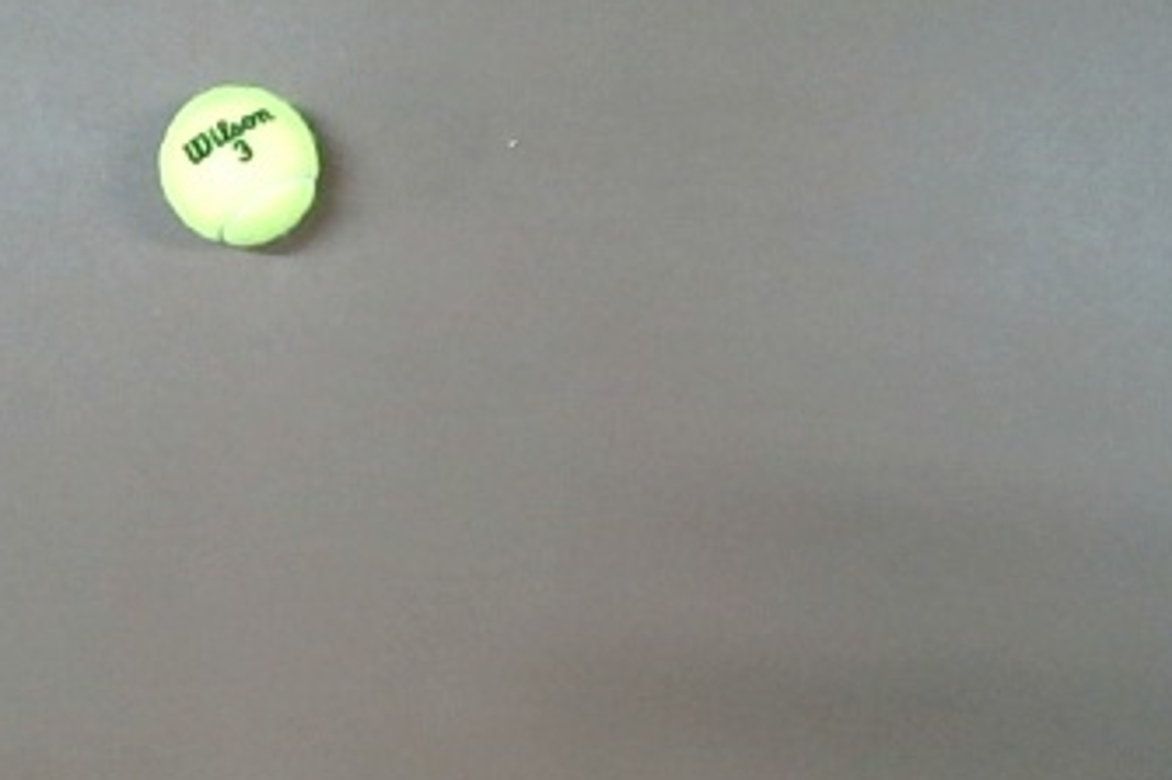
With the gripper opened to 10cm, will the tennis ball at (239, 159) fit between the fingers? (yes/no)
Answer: yes
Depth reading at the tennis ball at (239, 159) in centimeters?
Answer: 57.4
